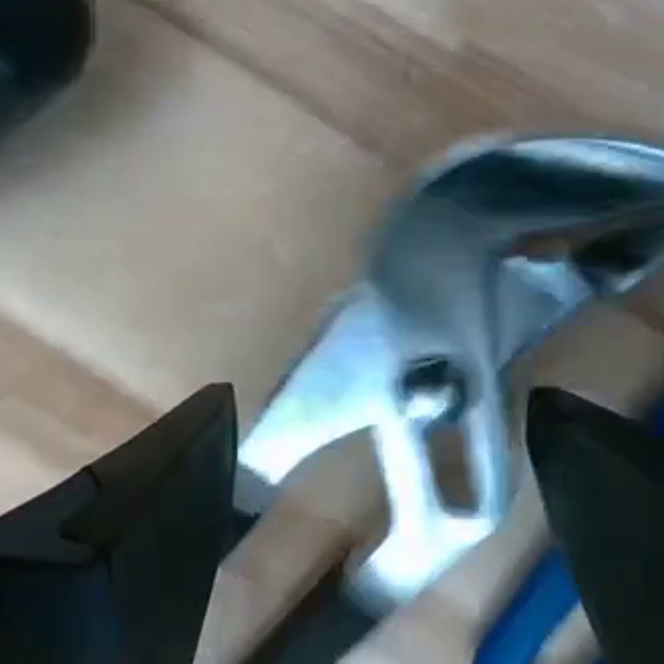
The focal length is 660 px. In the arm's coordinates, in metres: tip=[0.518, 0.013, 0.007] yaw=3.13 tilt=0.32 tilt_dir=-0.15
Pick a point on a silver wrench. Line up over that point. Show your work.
Silver wrench: at (544, 220)
Spot straight below the gripper: (385, 417)
Gap right in the picture ~ 0.022 m
Gap up in the picture ~ 0.034 m
Picture right, in the arm's axes = (cos(yaw), sin(yaw)) = (cos(3.13), sin(3.13)) = (-1.000, 0.012)
Picture up, in the arm's axes = (-sin(yaw), cos(yaw)) = (-0.012, -1.000)
Move = gap right * picture right + gap up * picture up = 0.022 * (-1.000, 0.012) + 0.034 * (-0.012, -1.000) = (-0.022, -0.034) m
Goal = tip + move = (0.518, 0.013) + (-0.022, -0.034) = (0.496, -0.021) m
Distance to move = sqrt((-0.022)**2 + (-0.034)**2) = 0.040 m
Lined up before the move (within 0.02 m)? 0.040 >= 0.02, so no
